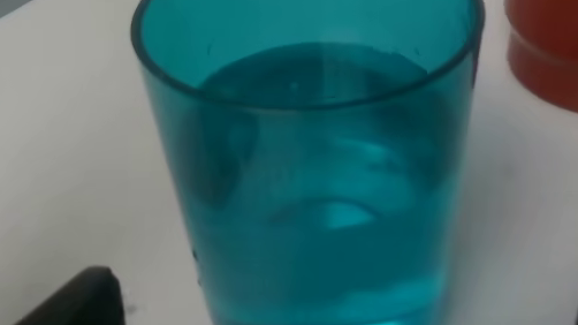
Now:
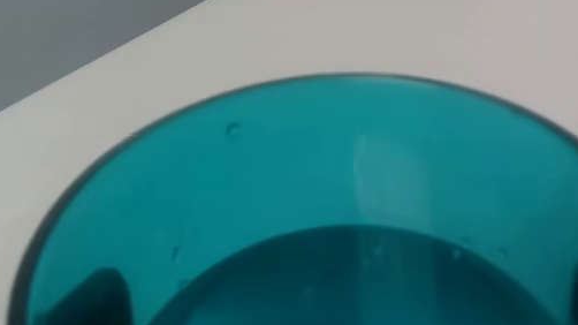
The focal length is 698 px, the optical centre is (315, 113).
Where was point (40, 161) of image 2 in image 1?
[49, 48]
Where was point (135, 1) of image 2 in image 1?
out of view
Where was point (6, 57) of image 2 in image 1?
out of view
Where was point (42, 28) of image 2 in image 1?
out of view
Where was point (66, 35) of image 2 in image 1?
out of view
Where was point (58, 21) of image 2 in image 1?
out of view
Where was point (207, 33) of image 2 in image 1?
out of view
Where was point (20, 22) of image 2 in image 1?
out of view
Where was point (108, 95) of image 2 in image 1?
out of view
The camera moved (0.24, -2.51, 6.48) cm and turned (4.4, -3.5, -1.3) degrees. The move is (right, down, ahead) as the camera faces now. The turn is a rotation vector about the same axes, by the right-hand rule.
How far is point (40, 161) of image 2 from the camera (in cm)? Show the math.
Same point in image 1: (49, 48)
Lens distortion: small
Without the rotation = (49, 48) rotated by (-4.4, 3.5, 1.3) degrees = (99, 97)
Disparity in y = 97 - 161 = -64 px
Pixels from centre = 97 - 113 = -16 px
Depth = (focal length × move down - pixels from centre × move ahead) / disparity = (698 × (-2.51) - (-16) × 6.48) / (-64) = (-1751.98 - (-103.68)) / (-64) = -1648.3 / (-64) = 25.8 cm
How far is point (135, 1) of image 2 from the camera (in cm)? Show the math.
Same point in image 1: out of view, so can't triangulate
Depth by eye ≈ 47.7 cm
